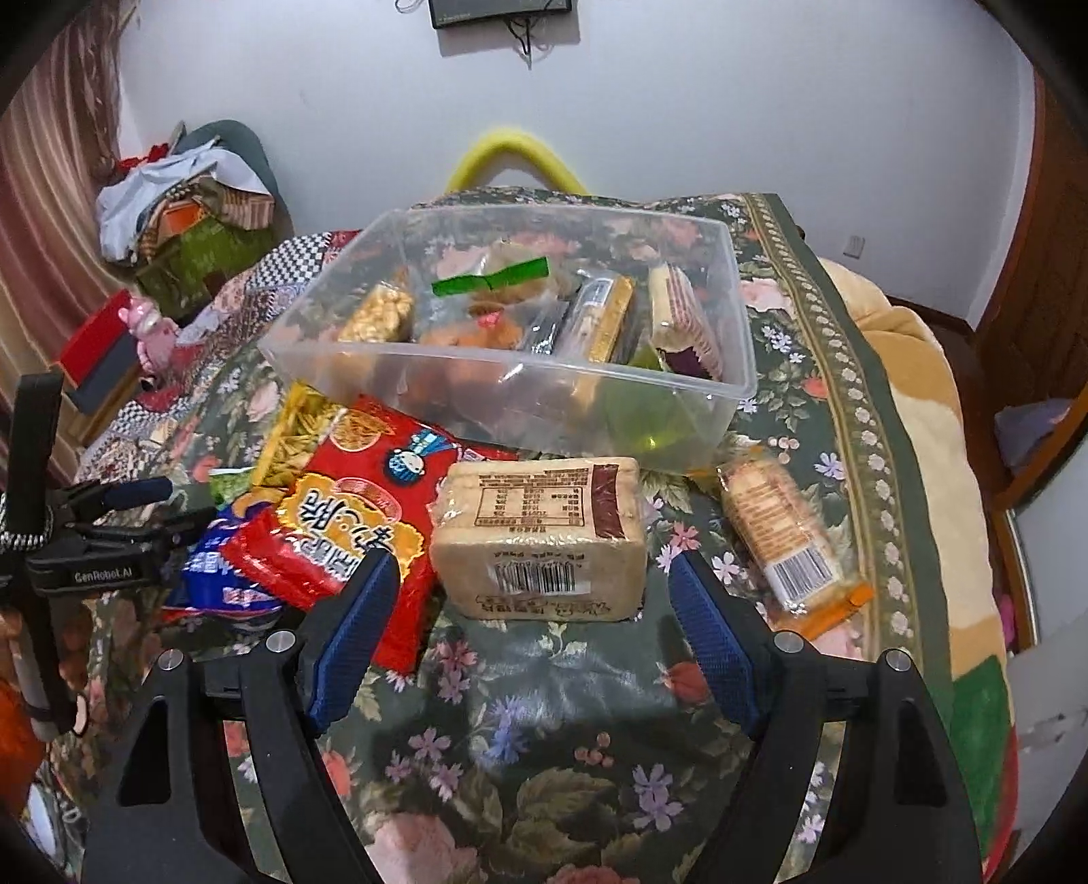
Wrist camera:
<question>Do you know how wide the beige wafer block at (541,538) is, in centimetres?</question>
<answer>Around 6.8 cm, I'd say.</answer>
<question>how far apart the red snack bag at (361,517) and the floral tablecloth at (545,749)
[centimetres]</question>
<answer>It comes to 11.5 cm.</answer>
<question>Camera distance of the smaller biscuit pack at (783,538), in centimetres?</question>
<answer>Roughly 14.5 cm.</answer>
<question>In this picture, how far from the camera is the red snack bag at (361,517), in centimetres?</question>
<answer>About 16.1 cm from the camera.</answer>
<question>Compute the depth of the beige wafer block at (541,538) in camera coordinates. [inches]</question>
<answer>The depth is 5.0 in.</answer>
